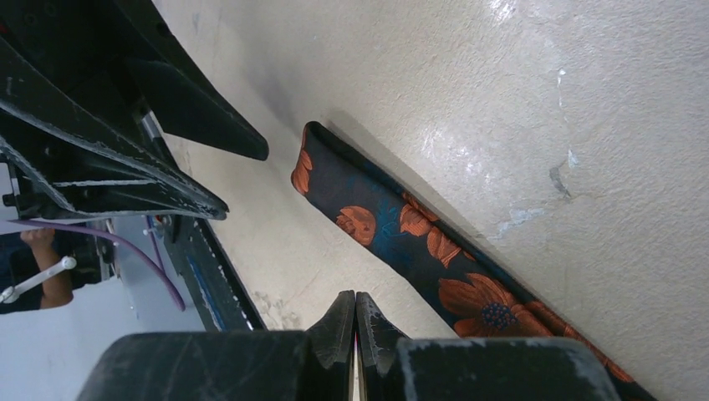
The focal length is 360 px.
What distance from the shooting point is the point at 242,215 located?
323mm

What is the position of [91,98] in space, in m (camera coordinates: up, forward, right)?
(0.055, 0.183, -0.138)

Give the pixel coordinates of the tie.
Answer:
(394, 235)

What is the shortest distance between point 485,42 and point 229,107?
0.441 feet

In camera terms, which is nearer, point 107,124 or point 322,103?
point 107,124

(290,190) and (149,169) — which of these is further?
(290,190)

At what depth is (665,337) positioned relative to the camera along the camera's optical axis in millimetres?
108

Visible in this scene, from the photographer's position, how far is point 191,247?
1.441 feet

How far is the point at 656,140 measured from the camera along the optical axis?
0.334ft

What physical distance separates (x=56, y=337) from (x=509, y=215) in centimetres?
334.3

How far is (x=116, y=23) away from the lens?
0.569 ft

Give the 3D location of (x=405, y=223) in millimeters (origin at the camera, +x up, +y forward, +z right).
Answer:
(-8, 156, 19)

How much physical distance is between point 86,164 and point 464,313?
18.8 centimetres

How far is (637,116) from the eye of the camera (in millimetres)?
104

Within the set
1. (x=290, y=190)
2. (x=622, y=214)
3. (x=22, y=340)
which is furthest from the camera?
(x=22, y=340)

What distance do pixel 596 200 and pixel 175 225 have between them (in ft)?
1.519

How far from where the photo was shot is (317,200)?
0.183 metres

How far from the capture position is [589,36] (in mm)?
110
